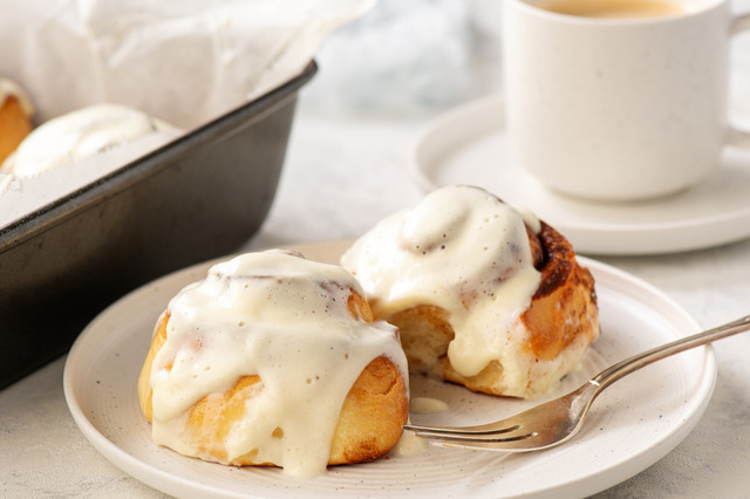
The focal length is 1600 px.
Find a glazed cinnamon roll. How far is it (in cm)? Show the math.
Pixel: (274, 368)
Opposite edges: (148, 356), (406, 380)
Size in the image = sqrt((406 - 148)^2 + (380 - 356)^2) = 259 px
Physical size: about 7.6 cm
Distance = focal length * physical size / size in the image = 1600 * 7.6 / 259 = 46.9 cm
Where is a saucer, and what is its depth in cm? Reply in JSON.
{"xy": [645, 221], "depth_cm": 63.1}
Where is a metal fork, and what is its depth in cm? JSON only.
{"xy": [579, 402], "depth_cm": 48.9}
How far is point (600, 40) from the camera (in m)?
0.603
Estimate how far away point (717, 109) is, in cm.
62.9
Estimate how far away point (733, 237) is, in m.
0.613
